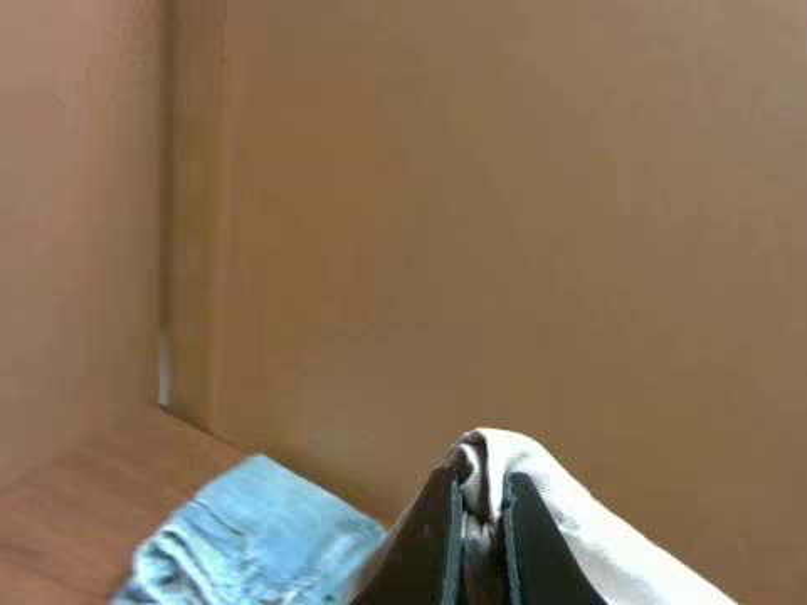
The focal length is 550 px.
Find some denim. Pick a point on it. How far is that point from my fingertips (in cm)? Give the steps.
Where the fingertips would meet: at (480, 496), depth ≈ 9.5 cm
Denim: at (268, 543), depth ≈ 64.7 cm
Ahead = object depth - fingertip depth = 64.7 - 9.5 = 55.2 cm
Right of the fingertips ≈ -25.8 cm
Down from the fingertips ≈ 25.3 cm
Distance = √(ahead² + right² + down²) = √(55.2² + (-25.8)² + 25.3²) = 66.0 cm
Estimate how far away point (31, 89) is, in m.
0.50
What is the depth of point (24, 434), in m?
0.64
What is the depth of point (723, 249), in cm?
51.1
